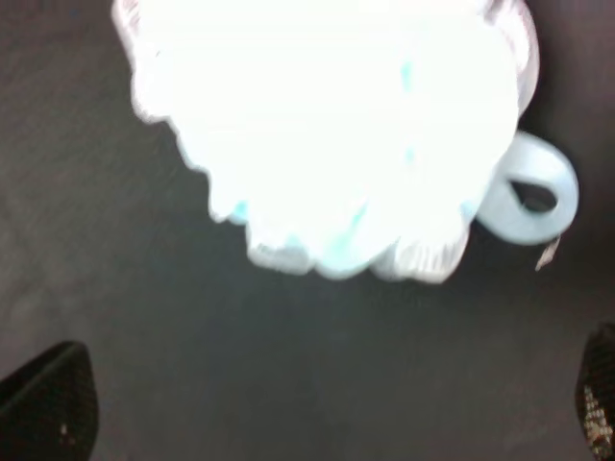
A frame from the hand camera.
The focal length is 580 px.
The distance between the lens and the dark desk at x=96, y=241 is 27 cm.
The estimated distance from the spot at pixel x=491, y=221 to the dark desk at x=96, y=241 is 18 cm.
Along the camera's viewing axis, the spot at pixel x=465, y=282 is 27 cm out.
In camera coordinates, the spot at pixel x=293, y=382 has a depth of 28 cm.
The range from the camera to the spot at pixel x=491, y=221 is 26 cm.
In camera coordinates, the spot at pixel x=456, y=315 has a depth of 27 cm.
